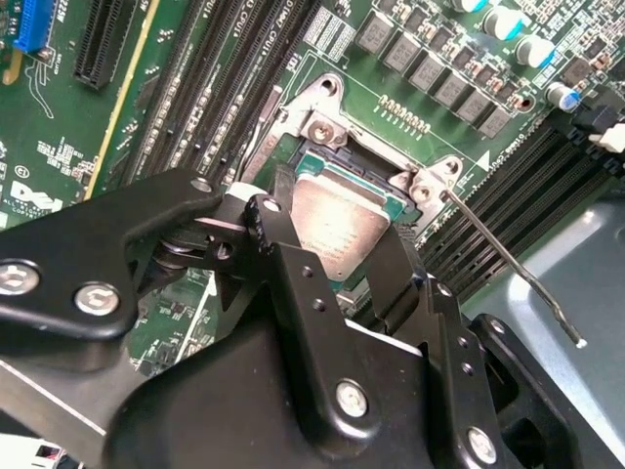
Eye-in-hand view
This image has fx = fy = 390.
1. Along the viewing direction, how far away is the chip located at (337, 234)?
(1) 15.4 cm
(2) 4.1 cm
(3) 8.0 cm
1
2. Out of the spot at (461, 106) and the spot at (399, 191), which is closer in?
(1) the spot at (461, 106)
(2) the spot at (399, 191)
1
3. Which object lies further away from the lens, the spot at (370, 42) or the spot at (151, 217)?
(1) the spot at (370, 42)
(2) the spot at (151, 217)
1
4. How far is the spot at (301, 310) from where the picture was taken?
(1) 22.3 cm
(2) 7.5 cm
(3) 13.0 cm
2
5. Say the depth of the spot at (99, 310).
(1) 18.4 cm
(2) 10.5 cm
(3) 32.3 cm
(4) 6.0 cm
4
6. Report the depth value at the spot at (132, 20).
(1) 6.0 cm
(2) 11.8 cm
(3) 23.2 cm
2
